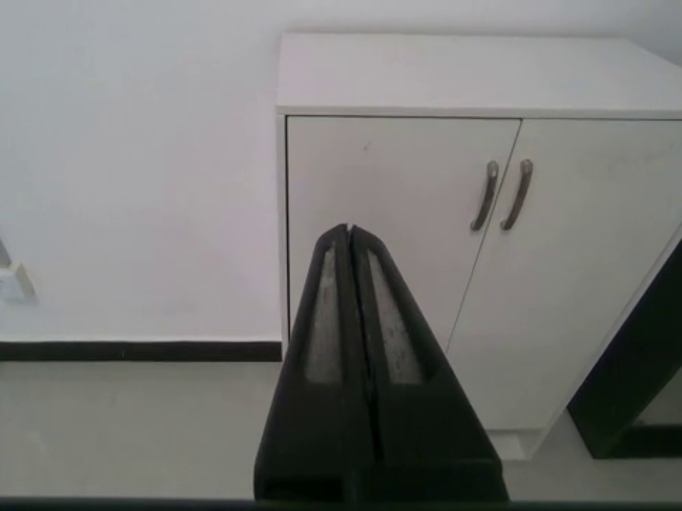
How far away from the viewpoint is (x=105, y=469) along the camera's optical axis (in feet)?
3.349

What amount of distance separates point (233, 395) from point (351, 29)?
887 mm

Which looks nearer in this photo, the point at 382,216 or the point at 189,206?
the point at 382,216

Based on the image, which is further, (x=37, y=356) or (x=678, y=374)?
(x=37, y=356)

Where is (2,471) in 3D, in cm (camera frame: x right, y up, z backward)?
(-77.1, -49.4, -99.5)

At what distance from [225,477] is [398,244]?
2.405 feet

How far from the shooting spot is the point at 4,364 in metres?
1.174

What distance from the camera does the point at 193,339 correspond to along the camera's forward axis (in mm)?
1192

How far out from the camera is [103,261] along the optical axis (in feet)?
3.296

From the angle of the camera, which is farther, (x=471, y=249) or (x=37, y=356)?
(x=37, y=356)

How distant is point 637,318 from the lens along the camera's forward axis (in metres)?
0.974

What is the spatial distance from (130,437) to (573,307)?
3.266 feet

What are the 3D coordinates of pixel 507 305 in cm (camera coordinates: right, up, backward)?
(26.4, -8.1, -75.7)

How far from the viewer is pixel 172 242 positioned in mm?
987

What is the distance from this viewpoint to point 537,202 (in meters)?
0.629

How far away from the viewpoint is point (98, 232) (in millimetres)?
954

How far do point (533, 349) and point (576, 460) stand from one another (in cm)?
51.0

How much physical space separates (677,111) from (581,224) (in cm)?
16.9

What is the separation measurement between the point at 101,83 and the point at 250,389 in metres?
0.789

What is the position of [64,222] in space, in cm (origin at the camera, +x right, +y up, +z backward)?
(-57.7, 7.0, -93.1)

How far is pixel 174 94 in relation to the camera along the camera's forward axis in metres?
0.792

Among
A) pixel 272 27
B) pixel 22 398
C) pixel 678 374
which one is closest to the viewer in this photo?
pixel 272 27

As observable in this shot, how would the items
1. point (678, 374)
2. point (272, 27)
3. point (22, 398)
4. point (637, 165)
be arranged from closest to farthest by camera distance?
point (637, 165), point (272, 27), point (678, 374), point (22, 398)
